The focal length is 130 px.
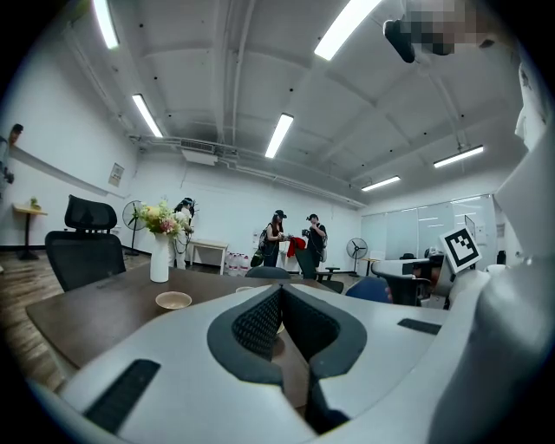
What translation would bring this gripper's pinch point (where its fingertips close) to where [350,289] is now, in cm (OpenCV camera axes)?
(60.4, 52.4, 83.8)

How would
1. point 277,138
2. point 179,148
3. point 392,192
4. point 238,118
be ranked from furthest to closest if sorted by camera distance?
point 392,192
point 179,148
point 238,118
point 277,138

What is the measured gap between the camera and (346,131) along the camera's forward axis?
250.8cm

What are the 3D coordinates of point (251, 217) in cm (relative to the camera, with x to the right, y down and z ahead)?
(-73.3, -9.4, 353.4)

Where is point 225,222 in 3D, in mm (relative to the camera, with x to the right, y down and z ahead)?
(-1384, 46, 3299)

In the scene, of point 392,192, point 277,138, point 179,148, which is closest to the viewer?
point 277,138

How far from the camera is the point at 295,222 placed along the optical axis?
12.863 ft

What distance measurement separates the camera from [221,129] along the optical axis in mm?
2396

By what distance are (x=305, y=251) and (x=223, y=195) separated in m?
2.608

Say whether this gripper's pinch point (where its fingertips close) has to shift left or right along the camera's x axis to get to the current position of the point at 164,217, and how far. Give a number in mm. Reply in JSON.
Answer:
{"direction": "left", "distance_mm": 498}

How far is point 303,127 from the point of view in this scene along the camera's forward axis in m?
2.612

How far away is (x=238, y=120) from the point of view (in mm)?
2477

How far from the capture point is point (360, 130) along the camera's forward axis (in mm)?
2233

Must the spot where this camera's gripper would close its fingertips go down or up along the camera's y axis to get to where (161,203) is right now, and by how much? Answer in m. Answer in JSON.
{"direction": "up", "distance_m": 0.129}

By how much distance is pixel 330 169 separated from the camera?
13.488 ft

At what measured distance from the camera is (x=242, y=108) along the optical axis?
2.160 m

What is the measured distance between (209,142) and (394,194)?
18.157 ft

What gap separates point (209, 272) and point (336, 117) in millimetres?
4377

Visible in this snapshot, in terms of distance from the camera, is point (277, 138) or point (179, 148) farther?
point (179, 148)

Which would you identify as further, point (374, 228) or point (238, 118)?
point (374, 228)

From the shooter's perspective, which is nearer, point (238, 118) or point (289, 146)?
point (238, 118)

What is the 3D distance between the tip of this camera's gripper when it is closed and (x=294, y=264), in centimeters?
382.0

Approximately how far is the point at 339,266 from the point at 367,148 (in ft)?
12.518

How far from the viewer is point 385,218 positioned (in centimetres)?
369.7

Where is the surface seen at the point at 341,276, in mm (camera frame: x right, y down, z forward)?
(2091, 1839, 3906)

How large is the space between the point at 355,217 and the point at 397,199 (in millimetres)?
1719

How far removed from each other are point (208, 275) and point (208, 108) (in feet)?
10.035
